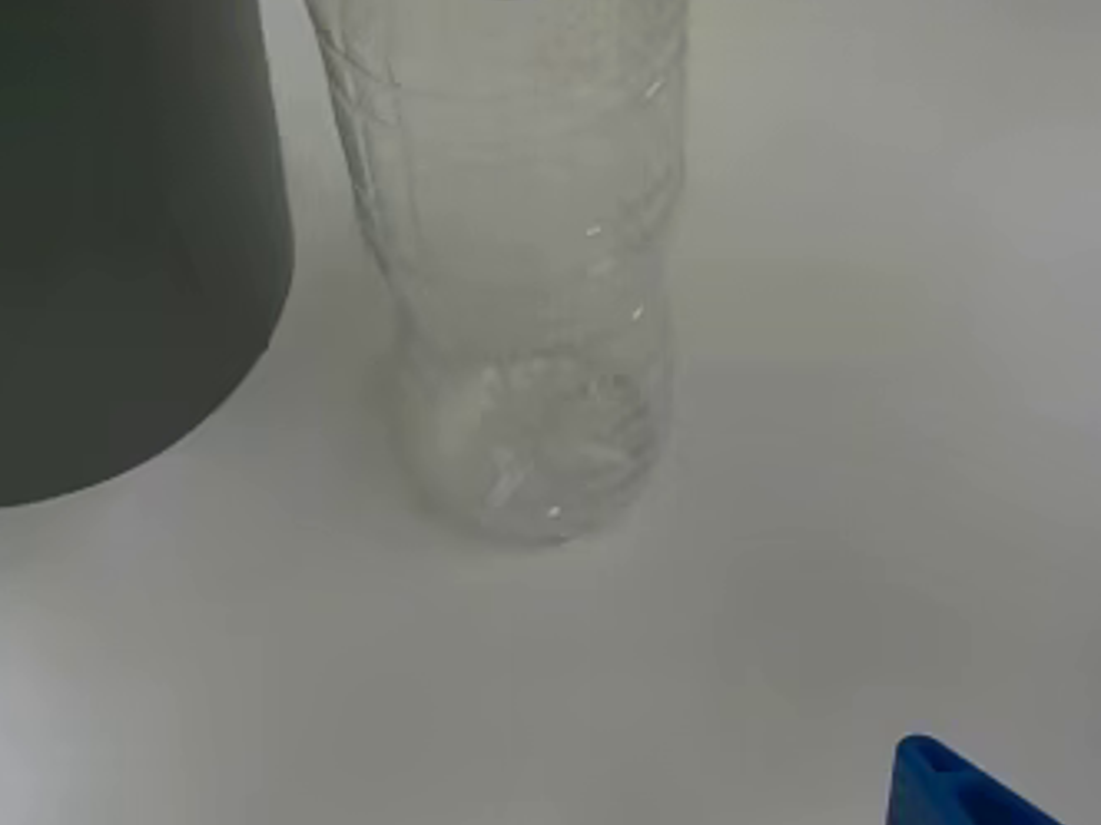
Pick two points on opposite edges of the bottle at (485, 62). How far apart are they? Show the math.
Real span ~ 6.2 cm
Edge pixels: (326, 62), (684, 62)
Apparent span = 684 - 326 = 358 px
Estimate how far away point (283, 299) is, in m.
0.383
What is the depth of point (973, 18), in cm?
41.9
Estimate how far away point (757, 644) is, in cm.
30.5
